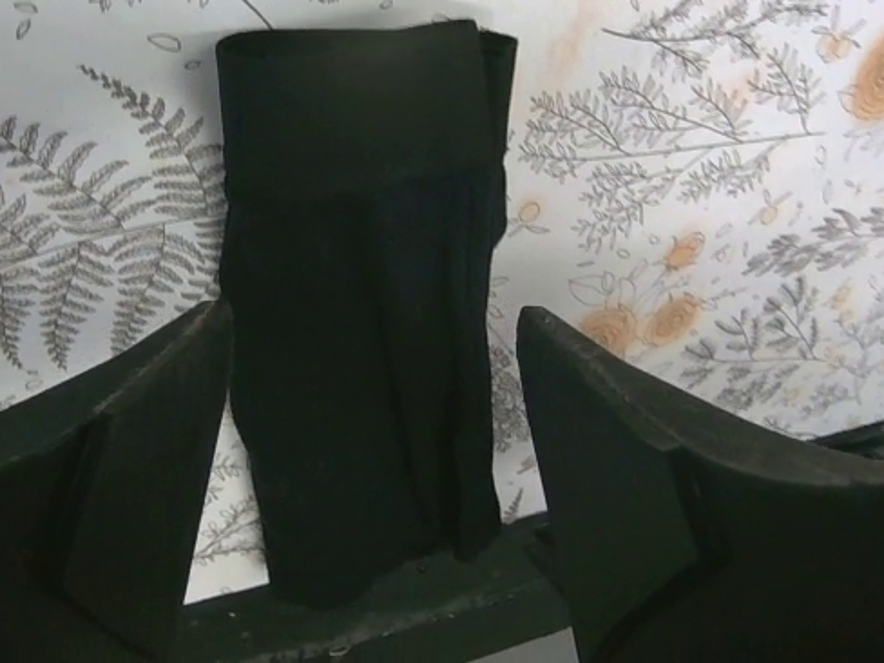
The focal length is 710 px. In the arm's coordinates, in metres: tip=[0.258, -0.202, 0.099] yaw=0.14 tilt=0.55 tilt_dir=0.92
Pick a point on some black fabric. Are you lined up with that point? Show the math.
Black fabric: at (366, 136)
Going straight down, the gripper lands at: (290, 205)
Error right in the picture ≈ 0.023 m
Error up in the picture ≈ 0.018 m
Picture right, in the arm's axes = (cos(yaw), sin(yaw)) = (cos(0.14), sin(0.14)) = (0.990, 0.140)
Picture up, in the arm's axes = (-sin(yaw), cos(yaw)) = (-0.140, 0.990)
Move = error right × picture right + error up × picture up = 0.023 × (0.990, 0.140) + 0.018 × (-0.140, 0.990) = (0.020, 0.021) m
Goal = tip + move = (0.258, -0.202) + (0.020, 0.021) = (0.278, -0.181) m
Length of the move = √(0.020² + 0.021²) = 0.029 m
Lined up (within 0.02 m)? 0.029 ≥ 0.02, so no
